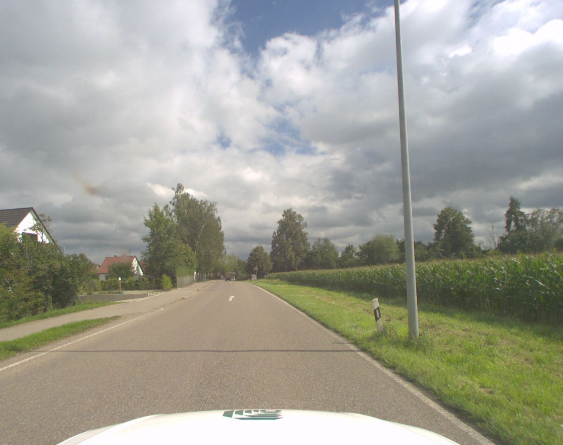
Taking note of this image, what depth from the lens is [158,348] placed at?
714cm

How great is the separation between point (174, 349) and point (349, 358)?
356cm

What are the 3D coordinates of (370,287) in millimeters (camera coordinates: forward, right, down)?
(25277, 6037, 4516)

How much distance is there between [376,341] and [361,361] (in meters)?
1.51

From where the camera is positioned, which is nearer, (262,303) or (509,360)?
(509,360)

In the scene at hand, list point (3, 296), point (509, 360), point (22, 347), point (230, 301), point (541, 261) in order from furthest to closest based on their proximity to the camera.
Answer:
point (230, 301), point (3, 296), point (541, 261), point (22, 347), point (509, 360)

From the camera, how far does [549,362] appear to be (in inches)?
247

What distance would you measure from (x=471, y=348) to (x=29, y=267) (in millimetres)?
21489

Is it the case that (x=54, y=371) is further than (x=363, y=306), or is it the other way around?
(x=363, y=306)

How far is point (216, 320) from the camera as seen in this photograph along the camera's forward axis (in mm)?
11797

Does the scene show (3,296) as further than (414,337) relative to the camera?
Yes

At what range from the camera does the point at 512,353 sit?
695 cm

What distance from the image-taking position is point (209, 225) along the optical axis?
69.1 meters

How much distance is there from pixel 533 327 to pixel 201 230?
2387 inches

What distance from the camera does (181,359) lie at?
6.17 m

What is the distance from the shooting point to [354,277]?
1134 inches

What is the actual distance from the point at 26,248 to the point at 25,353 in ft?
49.6

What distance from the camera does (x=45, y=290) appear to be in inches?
745

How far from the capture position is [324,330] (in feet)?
31.2

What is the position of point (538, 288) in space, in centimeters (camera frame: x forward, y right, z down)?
(1133, 757, 200)

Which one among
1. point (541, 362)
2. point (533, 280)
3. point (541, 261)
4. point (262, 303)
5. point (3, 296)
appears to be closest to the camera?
point (541, 362)

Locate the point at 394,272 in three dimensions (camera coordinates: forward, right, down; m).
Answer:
(21.31, 6.42, 2.94)

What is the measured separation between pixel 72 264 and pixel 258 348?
18.5 m
